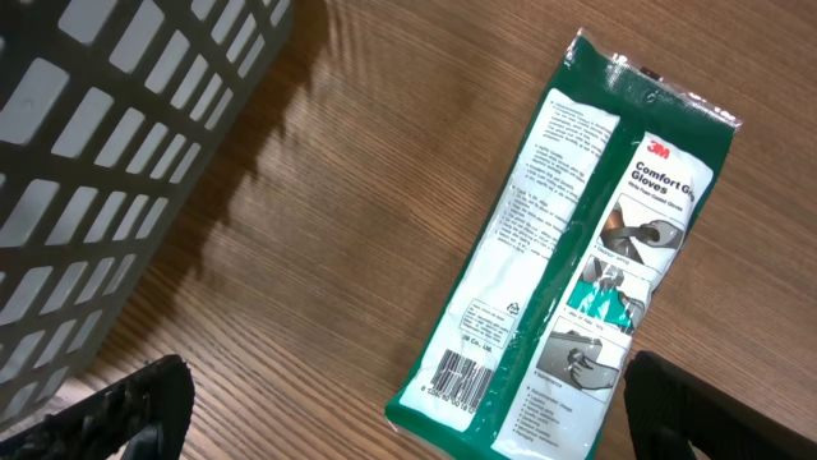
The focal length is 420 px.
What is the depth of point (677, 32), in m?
0.31
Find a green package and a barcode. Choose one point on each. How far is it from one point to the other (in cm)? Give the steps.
Green package: at (503, 396), depth ≈ 27.0 cm
Barcode: at (461, 378), depth ≈ 26.8 cm
Offset across the image ≈ 3.1 cm
Depth offset = 27.0 − 26.8 = 0.2 cm
Total distance = √(offset across the image² + depth offset²) = √(3.1² + 0.2²) = 3.1 cm
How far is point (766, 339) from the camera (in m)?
0.29
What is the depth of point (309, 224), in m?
0.29
